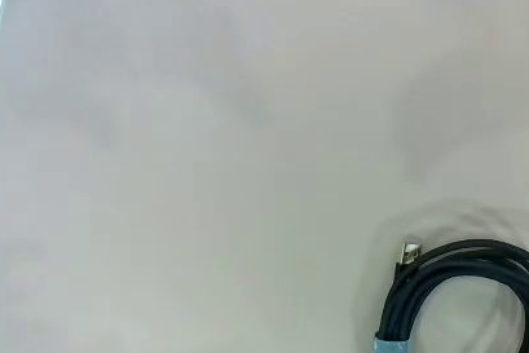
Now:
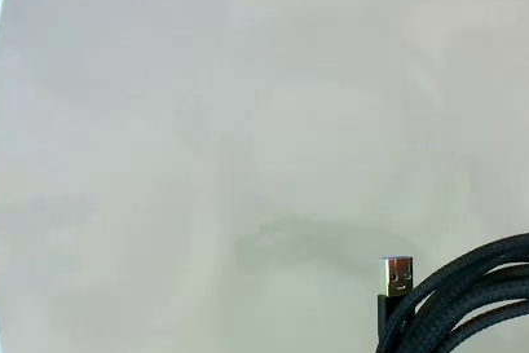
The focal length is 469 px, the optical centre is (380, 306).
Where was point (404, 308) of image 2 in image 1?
moved
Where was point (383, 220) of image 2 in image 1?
out of view
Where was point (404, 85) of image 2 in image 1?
out of view
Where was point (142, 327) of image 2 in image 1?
out of view
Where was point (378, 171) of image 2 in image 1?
out of view
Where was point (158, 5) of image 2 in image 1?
out of view
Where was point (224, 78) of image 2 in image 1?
out of view
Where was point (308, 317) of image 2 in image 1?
out of view
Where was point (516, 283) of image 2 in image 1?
moved
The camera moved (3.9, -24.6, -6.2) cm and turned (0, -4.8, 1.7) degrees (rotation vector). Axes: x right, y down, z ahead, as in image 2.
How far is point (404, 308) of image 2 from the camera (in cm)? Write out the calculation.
Match in image 1: it moved, so can't triangulate
Estimated depth ≈ 13.8 cm
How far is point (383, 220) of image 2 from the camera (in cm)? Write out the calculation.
Match in image 1: out of view, so can't triangulate
Estimated depth ≈ 25.0 cm
